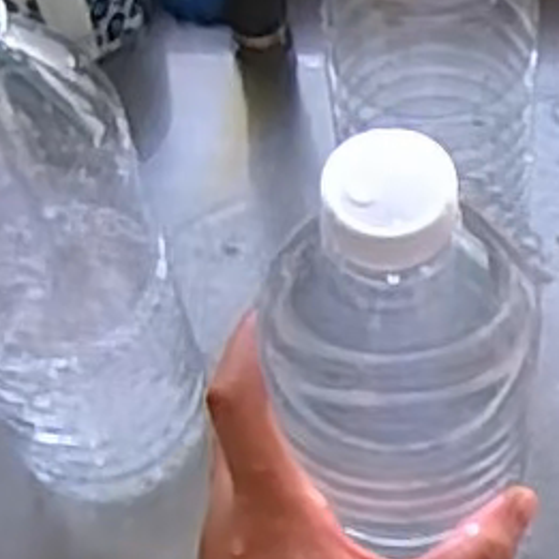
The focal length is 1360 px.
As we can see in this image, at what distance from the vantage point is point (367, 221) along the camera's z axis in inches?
11.93

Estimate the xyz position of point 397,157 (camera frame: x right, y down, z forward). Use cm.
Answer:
(2.7, -2.8, 31.0)

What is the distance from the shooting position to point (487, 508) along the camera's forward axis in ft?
1.308

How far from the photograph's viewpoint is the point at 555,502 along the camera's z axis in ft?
1.711

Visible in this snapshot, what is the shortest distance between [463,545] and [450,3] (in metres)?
0.182

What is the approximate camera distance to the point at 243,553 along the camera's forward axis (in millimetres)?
390

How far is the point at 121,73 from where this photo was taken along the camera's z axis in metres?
0.687

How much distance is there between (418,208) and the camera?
304 millimetres

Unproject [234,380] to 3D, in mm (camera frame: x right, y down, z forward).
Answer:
(-13, 29, 390)

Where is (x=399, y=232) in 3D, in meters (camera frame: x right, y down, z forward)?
(0.027, -0.010, 0.301)

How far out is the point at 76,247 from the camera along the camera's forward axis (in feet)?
1.603

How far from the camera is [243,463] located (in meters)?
0.390

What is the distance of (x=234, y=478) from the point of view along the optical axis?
1.295 feet
